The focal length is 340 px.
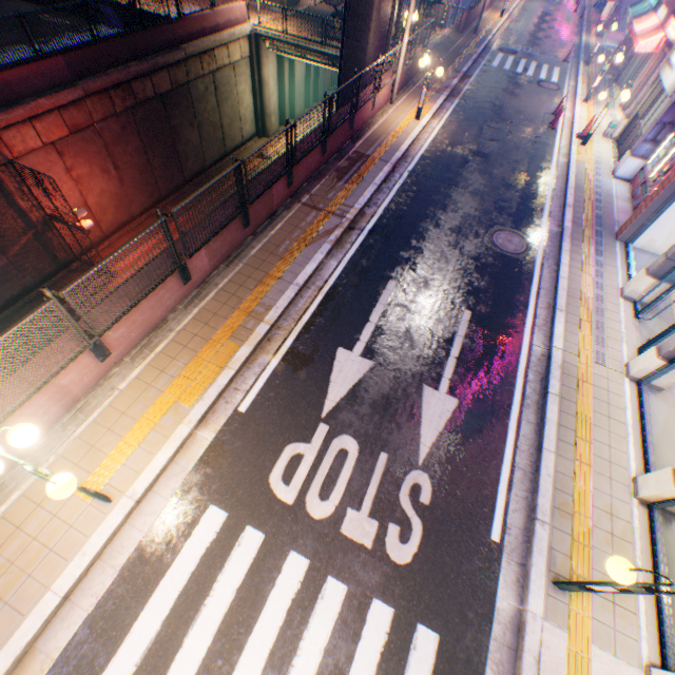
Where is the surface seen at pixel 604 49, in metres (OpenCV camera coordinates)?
(20.51, -22.13, 25.89)

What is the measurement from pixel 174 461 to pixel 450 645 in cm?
528

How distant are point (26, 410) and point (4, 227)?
12.3 m

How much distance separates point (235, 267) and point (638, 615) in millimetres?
10162

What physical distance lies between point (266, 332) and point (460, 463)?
4895 millimetres

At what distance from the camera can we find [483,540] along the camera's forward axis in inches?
230

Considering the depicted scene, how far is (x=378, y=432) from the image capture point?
22.2ft

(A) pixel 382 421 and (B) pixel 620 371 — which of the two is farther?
(B) pixel 620 371

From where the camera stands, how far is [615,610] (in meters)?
5.26

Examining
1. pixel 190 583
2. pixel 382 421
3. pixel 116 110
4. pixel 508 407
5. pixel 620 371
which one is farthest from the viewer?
pixel 116 110

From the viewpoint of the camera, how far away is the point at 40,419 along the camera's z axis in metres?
5.70

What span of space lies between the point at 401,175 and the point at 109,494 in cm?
1270

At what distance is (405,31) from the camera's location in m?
13.5

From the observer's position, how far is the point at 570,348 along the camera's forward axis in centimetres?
824

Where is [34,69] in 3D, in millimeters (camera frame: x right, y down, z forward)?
(-10872, -9625, 12102)

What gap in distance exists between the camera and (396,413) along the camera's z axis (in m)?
7.04

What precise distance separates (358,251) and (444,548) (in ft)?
24.6

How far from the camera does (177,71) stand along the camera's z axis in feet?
55.7

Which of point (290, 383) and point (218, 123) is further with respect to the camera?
point (218, 123)

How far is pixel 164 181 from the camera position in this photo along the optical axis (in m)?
18.9

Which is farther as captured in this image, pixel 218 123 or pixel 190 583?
pixel 218 123

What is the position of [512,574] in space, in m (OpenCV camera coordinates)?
(2.88, 3.91, 5.57)

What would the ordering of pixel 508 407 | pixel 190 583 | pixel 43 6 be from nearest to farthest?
pixel 190 583 < pixel 508 407 < pixel 43 6
